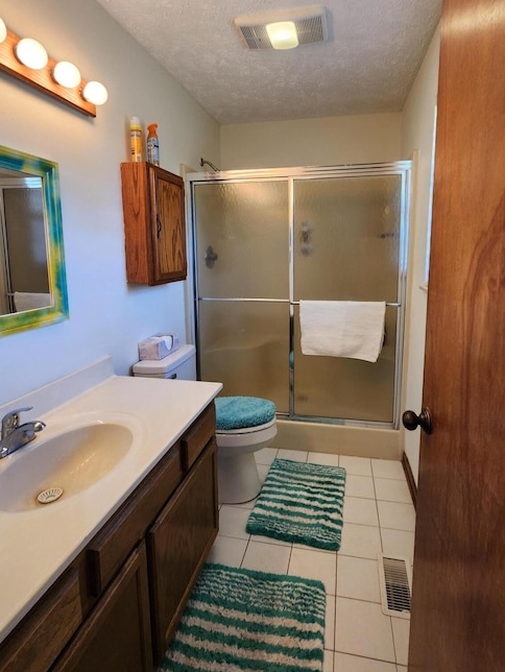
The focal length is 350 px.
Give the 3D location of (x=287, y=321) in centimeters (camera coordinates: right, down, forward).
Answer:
(25, -12, 247)

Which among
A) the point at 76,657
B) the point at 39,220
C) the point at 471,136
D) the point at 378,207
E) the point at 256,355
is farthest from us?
the point at 256,355

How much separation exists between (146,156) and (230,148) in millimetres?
1373

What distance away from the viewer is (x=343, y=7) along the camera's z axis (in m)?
1.33

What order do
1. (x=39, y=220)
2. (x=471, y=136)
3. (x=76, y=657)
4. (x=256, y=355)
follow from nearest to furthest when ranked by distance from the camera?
(x=471, y=136)
(x=76, y=657)
(x=39, y=220)
(x=256, y=355)

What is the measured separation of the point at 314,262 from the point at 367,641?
1.83 m

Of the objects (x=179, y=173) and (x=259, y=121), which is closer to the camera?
(x=179, y=173)

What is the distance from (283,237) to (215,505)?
5.29 ft

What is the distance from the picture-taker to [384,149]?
2.55 meters

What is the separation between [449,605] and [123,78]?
215cm

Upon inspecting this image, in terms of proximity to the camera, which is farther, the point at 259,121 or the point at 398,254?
the point at 259,121

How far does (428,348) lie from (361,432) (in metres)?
1.63

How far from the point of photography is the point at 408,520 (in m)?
1.89

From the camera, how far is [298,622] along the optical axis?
142 centimetres

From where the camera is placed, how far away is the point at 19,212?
3.73ft

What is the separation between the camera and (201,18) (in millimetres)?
1413

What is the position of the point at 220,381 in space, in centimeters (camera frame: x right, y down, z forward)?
(-23, 31, 271)

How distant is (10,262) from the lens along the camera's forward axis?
1.14 metres

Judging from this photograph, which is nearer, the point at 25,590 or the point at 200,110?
the point at 25,590

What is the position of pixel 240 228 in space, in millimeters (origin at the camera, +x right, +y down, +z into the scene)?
(-81, -772, 2410)

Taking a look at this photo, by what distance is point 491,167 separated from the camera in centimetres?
54

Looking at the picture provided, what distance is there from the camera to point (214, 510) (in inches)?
63.2

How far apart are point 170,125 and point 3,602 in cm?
215
